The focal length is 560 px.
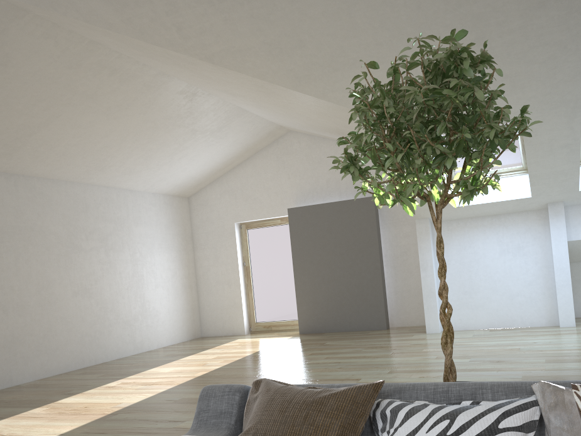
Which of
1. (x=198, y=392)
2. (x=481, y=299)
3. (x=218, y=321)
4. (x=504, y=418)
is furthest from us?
(x=218, y=321)

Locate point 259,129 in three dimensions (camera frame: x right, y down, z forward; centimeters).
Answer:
(-52, -150, 977)

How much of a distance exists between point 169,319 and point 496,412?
915 cm

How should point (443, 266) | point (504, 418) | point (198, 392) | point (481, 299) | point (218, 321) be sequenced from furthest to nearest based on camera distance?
point (218, 321)
point (481, 299)
point (198, 392)
point (443, 266)
point (504, 418)

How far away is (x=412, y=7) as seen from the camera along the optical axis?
4671 mm

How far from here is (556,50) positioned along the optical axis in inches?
195

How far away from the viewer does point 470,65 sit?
2029 millimetres

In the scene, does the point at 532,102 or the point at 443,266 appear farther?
the point at 532,102

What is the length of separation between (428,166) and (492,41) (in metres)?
3.34

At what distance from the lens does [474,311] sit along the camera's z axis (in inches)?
315

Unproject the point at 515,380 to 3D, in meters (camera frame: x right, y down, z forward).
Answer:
(1.93, 1.39, 4.59)

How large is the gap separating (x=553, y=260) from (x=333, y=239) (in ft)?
11.8

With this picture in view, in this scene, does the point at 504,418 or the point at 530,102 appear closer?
the point at 504,418

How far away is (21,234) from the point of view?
25.2 feet

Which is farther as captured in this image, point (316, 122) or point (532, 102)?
point (316, 122)

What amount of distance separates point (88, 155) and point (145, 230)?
214 centimetres

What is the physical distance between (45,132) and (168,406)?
3.98 metres

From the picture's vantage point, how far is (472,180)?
2133mm

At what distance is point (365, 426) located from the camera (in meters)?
1.86

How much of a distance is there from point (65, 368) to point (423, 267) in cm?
537

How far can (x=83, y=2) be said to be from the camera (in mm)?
4964

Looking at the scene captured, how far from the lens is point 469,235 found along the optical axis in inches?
319

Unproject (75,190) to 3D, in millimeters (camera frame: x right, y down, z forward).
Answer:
(-3222, -406, 8653)
